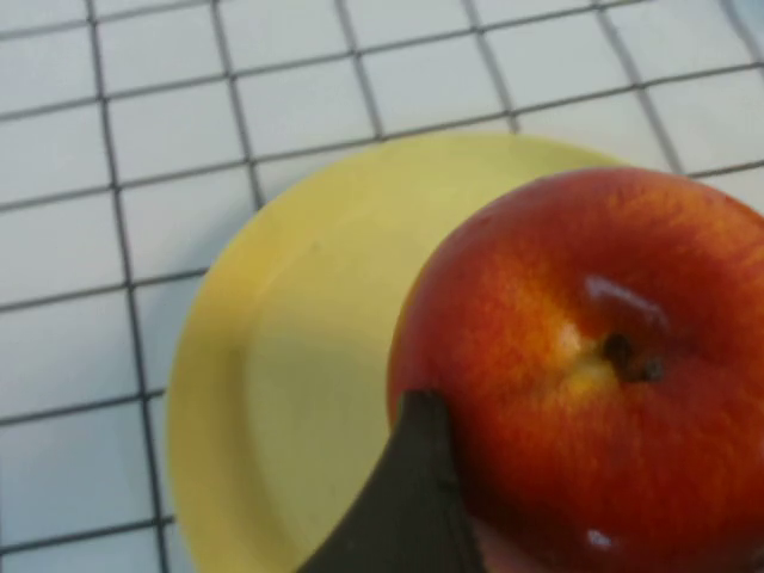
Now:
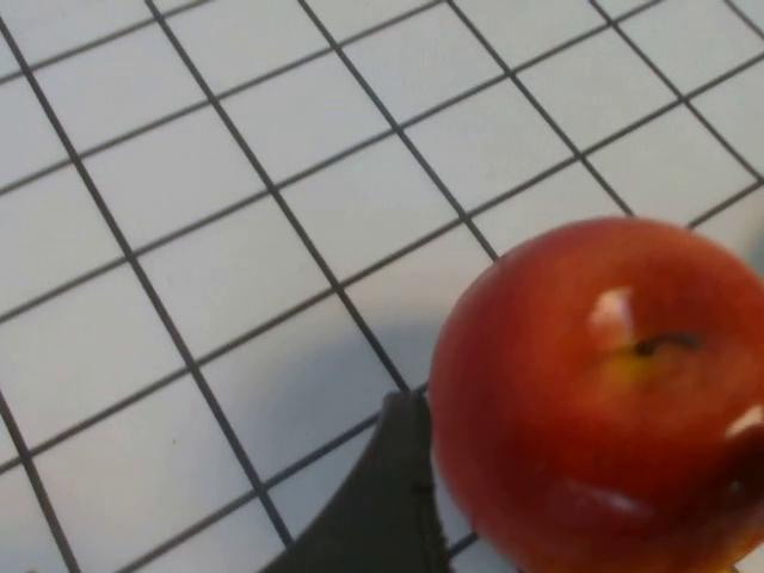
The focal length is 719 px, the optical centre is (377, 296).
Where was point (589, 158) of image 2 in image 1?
out of view
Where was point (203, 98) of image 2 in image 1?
out of view
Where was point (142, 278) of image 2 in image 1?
out of view
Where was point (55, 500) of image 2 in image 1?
out of view
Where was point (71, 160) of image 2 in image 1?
out of view
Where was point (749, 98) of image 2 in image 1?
out of view
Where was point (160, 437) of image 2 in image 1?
out of view
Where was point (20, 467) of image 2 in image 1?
out of view
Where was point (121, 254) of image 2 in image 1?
out of view
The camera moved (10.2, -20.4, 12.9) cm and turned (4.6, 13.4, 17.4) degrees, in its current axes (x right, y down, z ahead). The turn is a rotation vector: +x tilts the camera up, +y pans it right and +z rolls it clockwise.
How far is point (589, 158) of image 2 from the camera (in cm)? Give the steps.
In image 1: out of view, so can't triangulate
Estimated depth ~ 24.0 cm
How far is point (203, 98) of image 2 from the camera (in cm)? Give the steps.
In image 1: out of view, so can't triangulate
Estimated depth ~ 24.4 cm
